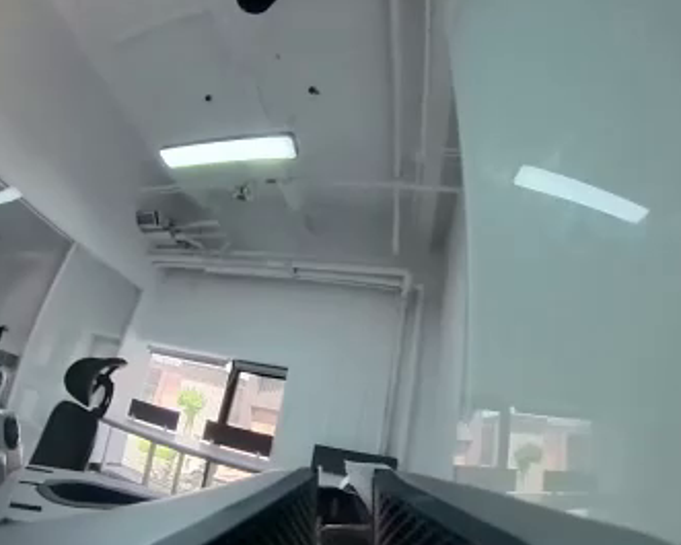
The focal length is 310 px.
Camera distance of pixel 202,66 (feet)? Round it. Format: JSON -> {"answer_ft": 8}
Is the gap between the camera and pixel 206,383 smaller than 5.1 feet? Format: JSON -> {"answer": false}
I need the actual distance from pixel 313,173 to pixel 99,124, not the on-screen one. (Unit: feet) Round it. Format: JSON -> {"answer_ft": 8}
